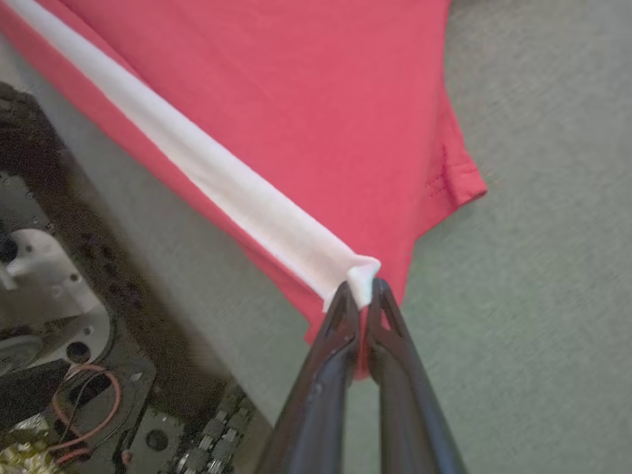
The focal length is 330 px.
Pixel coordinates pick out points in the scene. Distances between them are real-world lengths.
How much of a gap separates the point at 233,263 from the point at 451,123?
13.8 cm

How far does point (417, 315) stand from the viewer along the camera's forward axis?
0.544 ft

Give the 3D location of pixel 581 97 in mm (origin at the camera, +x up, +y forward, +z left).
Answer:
(79, 165, -146)

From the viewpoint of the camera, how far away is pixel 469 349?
162 millimetres

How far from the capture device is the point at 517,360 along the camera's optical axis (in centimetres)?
15.8

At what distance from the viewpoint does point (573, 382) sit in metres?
0.155

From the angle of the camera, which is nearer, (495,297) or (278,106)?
(495,297)

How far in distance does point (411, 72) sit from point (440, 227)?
0.082 metres

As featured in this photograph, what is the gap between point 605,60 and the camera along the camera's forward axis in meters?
0.167

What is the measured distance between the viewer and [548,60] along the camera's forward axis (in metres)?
0.168

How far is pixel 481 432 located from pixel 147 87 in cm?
25.9

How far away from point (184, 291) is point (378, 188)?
0.401 feet

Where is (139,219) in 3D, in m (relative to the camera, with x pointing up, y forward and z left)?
(0.009, 0.196, 0.098)

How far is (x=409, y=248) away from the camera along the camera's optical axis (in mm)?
159

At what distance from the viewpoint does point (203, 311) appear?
189 millimetres

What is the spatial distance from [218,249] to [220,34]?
11.5cm

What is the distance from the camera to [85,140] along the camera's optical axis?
202 millimetres

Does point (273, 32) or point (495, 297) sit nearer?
point (495, 297)

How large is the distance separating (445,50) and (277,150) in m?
0.104

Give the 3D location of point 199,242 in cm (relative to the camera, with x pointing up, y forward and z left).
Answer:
(-0.3, 18.8, 6.3)
